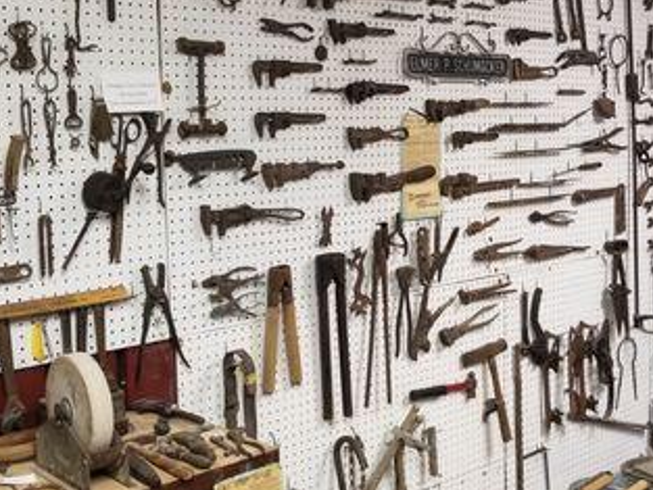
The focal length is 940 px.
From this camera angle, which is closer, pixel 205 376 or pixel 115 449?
pixel 115 449

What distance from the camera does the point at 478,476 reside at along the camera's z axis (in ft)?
12.3

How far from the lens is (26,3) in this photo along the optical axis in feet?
8.12

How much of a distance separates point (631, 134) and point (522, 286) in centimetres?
104

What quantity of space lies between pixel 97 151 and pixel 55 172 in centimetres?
13

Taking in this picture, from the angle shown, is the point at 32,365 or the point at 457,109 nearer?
the point at 32,365

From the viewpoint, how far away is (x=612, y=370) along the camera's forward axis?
429 centimetres

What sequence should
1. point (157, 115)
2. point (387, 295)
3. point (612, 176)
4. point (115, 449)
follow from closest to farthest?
point (115, 449)
point (157, 115)
point (387, 295)
point (612, 176)

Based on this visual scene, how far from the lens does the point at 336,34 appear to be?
3096 mm

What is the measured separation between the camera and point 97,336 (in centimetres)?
266

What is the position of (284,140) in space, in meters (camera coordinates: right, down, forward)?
(-0.13, -0.33, 3.02)

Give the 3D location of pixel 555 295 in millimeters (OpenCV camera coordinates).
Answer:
(1003, 220, 4029)

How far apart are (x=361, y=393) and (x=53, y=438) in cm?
132

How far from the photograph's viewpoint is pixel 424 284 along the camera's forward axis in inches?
136

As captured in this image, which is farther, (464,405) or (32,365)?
(464,405)

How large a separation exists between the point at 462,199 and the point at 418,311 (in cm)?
48

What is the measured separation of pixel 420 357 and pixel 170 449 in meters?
1.36

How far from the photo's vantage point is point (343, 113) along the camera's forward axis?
317 centimetres

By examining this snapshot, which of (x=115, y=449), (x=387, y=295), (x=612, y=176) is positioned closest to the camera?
(x=115, y=449)

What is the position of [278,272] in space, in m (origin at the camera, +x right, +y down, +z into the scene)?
(-0.15, 0.09, 2.99)

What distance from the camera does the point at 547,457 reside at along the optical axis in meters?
4.06

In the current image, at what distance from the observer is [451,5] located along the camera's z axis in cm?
348

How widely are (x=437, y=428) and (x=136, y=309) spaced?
4.52 ft
